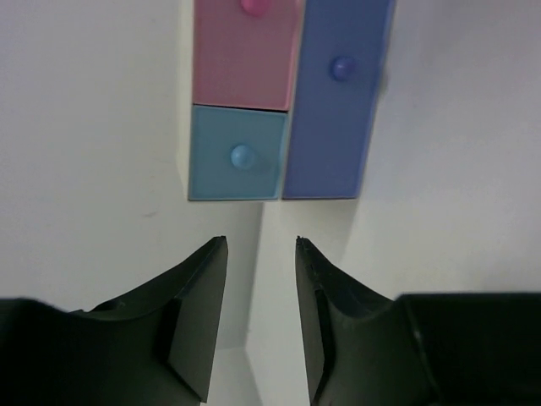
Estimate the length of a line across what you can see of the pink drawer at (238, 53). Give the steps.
Real size ≈ 7.6 cm
Endpoints: (194, 52), (296, 55)
Size in pixels = √((296 − 194)² + (55 − 52)²) = 102 px
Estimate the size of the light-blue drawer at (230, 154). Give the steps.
Real size ≈ 7.5 cm
Endpoints: (190, 152), (283, 158)
Size in pixels = √((283 − 190)² + (158 − 152)²) = 93 px
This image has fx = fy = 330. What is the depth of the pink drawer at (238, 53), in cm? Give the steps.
Distance = focal length × real size ÷ size in pixels = 330 × 7.6 ÷ 102 = 24.6 cm
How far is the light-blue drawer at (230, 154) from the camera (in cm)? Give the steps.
Distance = focal length × real size ÷ size in pixels = 330 × 7.5 ÷ 93 = 26.6 cm
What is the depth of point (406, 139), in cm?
26.0
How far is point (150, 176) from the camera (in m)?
0.576
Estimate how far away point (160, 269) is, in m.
0.655
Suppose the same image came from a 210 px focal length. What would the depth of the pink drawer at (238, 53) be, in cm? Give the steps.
Distance = focal length × real size ÷ size in pixels = 210 × 7.6 ÷ 102 = 15.6 cm
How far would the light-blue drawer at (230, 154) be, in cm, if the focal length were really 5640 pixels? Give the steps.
Distance = focal length × real size ÷ size in pixels = 5640 × 7.5 ÷ 93 = 454.8 cm
